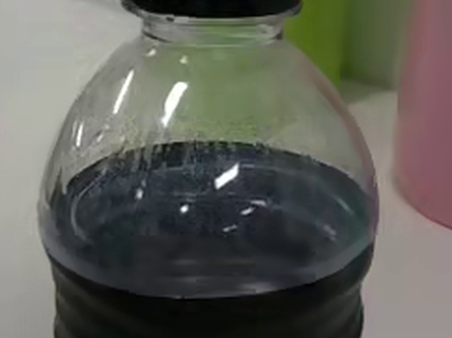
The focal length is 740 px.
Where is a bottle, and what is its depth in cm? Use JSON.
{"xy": [208, 232], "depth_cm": 12.5}
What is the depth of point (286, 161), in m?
0.130
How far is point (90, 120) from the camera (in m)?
0.132
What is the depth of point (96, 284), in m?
0.130
